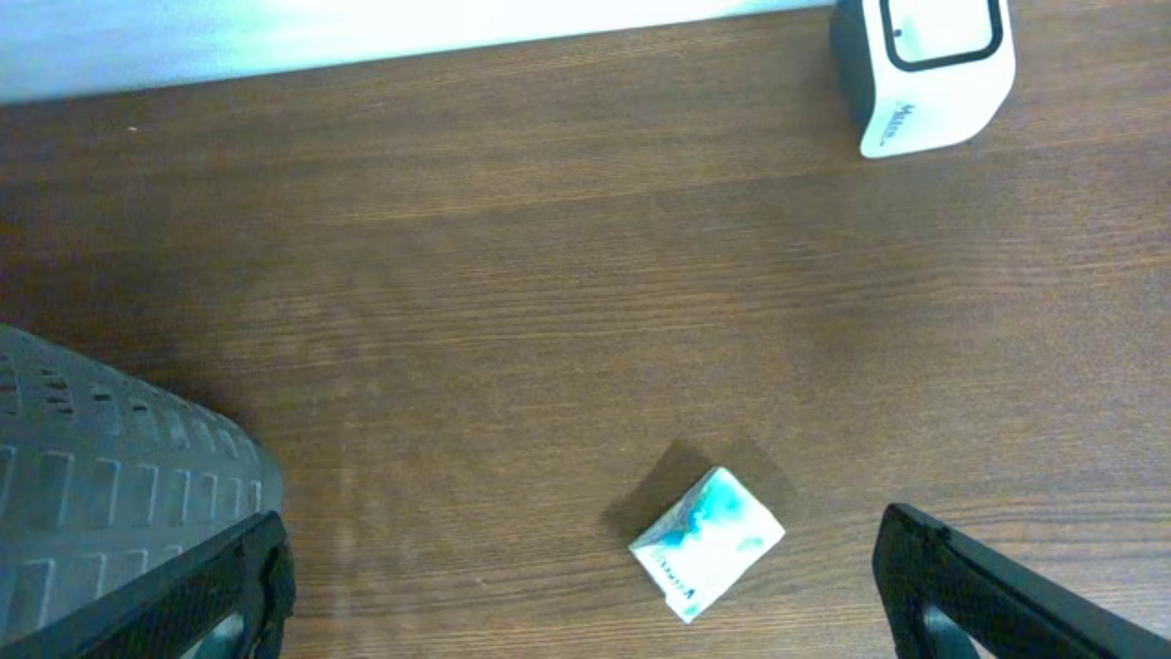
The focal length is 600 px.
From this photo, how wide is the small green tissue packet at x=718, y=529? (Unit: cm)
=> 5.2
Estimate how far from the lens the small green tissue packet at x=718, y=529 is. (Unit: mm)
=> 335
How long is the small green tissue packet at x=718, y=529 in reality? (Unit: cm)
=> 7.4
